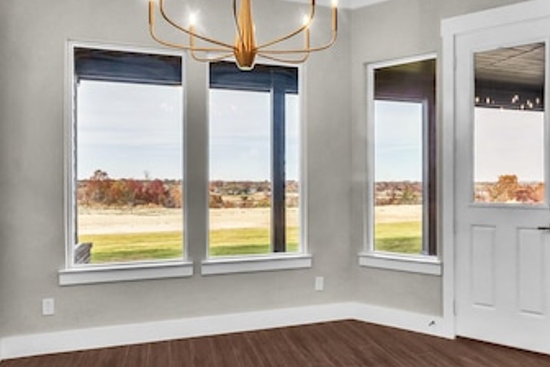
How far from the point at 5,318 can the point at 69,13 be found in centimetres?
219

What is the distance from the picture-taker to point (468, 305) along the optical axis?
3.77 meters

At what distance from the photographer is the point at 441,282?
3.94 m

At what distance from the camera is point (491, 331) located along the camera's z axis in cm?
364

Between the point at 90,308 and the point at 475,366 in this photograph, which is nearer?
the point at 475,366

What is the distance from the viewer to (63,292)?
3888mm

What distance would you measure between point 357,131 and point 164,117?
1623mm

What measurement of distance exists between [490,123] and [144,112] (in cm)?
267

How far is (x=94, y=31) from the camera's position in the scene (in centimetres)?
395

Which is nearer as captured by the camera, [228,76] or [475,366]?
[475,366]

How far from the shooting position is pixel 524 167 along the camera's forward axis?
11.6ft

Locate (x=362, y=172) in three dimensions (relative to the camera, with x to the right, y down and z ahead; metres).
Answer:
(0.79, -0.09, 4.44)

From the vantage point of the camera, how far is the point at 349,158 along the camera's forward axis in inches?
177

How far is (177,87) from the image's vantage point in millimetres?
4211

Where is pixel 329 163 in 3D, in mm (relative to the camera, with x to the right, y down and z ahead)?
(500, -179, 4460)

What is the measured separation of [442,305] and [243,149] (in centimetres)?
207

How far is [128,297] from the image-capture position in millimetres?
4014

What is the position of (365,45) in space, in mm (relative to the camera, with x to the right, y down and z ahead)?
(809, -1209, 4388)

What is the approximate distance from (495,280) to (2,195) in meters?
3.55

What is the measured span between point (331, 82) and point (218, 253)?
1.75 m

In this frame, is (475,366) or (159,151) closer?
(475,366)
